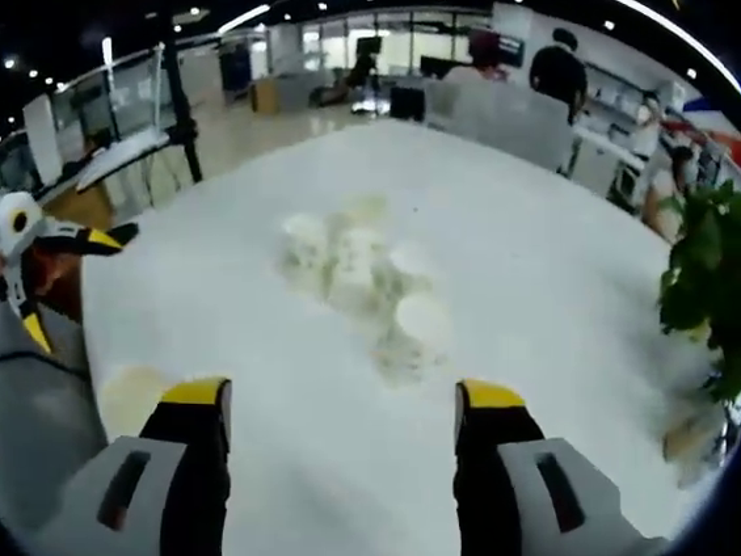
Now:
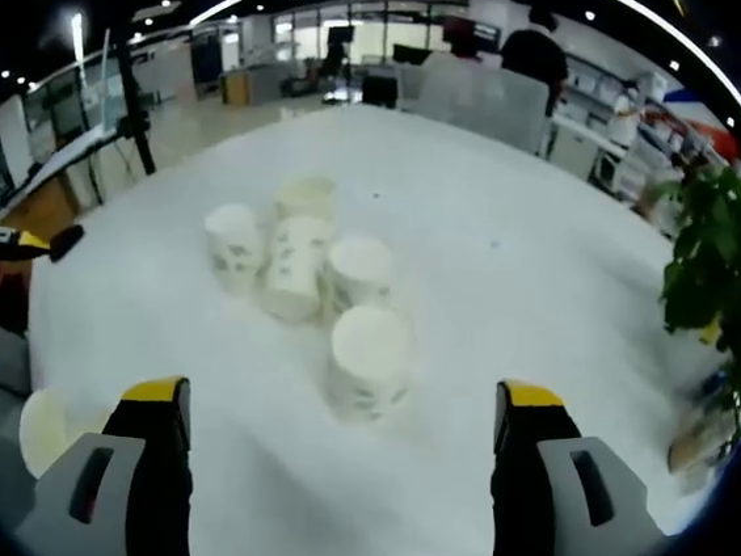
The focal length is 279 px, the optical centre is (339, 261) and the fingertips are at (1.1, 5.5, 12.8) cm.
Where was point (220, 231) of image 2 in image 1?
[297, 233]
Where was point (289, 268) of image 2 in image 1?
[354, 266]
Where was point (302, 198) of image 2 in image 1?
[363, 213]
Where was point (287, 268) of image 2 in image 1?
[353, 266]
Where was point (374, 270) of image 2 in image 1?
[421, 269]
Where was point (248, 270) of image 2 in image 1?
[315, 268]
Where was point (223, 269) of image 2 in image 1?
[296, 266]
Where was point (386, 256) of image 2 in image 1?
[426, 261]
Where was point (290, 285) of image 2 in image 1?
[354, 279]
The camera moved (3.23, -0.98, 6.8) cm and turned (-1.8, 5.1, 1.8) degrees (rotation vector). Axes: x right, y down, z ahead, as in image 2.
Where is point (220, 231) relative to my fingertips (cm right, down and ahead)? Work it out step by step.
Same point in image 1: (297, 233)
Lens distortion: too large to triangulate
Depth ≈ 23.5 cm
Right of the camera ≈ -10.7 cm
Down from the camera ≈ -2.7 cm
Offset = (right, down, depth) − fingertips = (-10.7, -2.7, 23.5) − (1.1, 5.5, 12.8) = (-11.8, -8.2, 10.7) cm
Is that point where the fingertips would close? no
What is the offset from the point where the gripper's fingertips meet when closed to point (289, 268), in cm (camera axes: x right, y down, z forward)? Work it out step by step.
Same point in image 1: (354, 266)
Lens distortion: small
Without the rotation = (354, 266) rotated by (1.8, -5.1, -1.8) degrees = (329, 257)
Shift in x = 329 − 289 = 40 px
Pixels from centre = 329 − 339 = -10 px
Depth = (focal length × move right − pixels from centre × move ahead) / shift = (279 × 3.23 − (-10) × 6.8) / 40 = (901.17 − (-68)) / 40 = 969.17 / 40 = 24.2 cm
Right of the camera = (x − centre x) × depth / focal length = (289 − 339) × 24.2 / 279 = -4.3 cm
Down from the camera = (y − centre y) × depth / focal length = (268 − 261) × 24.2 / 279 = 0.6 cm
Offset = (right, down, depth) − fingertips = (-4.3, 0.6, 24.2) − (1.1, 5.5, 12.8) = (-5.4, -4.9, 11.4) cm
Is that point where the fingertips would close? no
